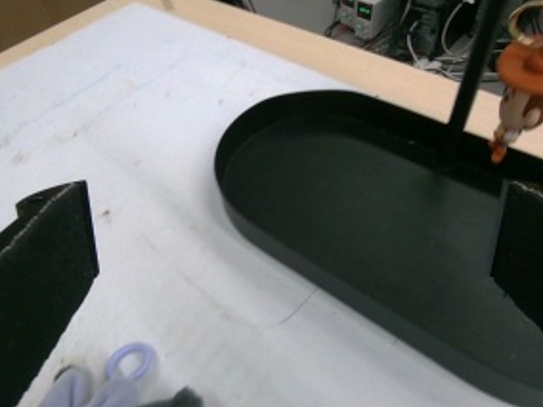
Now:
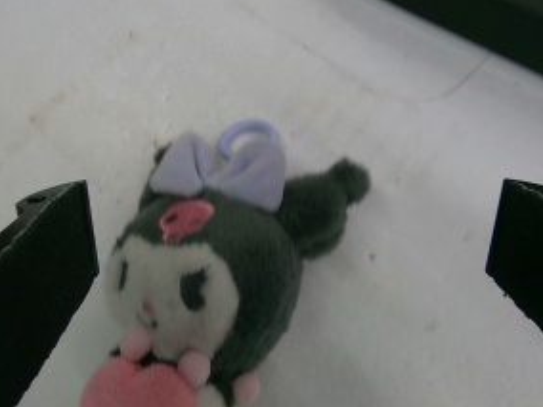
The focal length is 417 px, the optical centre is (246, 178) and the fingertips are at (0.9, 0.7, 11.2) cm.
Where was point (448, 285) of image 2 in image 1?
out of view
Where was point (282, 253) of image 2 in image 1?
out of view
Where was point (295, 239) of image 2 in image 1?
out of view
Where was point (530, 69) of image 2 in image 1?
[343, 302]
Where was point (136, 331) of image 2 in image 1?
out of view
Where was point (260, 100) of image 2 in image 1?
[148, 324]
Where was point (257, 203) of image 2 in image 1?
out of view
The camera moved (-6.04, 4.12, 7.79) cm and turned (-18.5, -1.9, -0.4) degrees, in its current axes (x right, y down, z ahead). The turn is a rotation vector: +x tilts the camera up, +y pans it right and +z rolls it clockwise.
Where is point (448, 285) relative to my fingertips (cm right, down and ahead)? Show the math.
Same point in image 1: out of view, so can't triangulate
Depth ≈ 15.7 cm
Right of the camera = (x − centre x) × depth ÷ focal length = (448 − 246) × 15.7 ÷ 417 = 7.6 cm
Down from the camera = (y − centre y) × depth ÷ focal length = (285 − 178) × 15.7 ÷ 417 = 4.0 cm
Offset = (right, down, depth) − fingertips = (7.6, 4.0, 15.7) − (0.9, 0.7, 11.2) = (6.7, 3.3, 4.5) cm
Between the fingers? no
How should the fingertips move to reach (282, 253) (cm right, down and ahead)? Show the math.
Same point in image 1: out of view, so can't triangulate
Depth ≈ 12.9 cm
Right of the camera = (x − centre x) × depth ÷ focal length = (282 − 246) × 12.9 ÷ 417 = 1.1 cm
Down from the camera = (y − centre y) × depth ÷ focal length = (253 − 178) × 12.9 ÷ 417 = 2.3 cm
Offset = (right, down, depth) − fingertips = (1.1, 2.3, 12.9) − (0.9, 0.7, 11.2) = (0.2, 1.6, 1.7) cm
Between the fingers? no
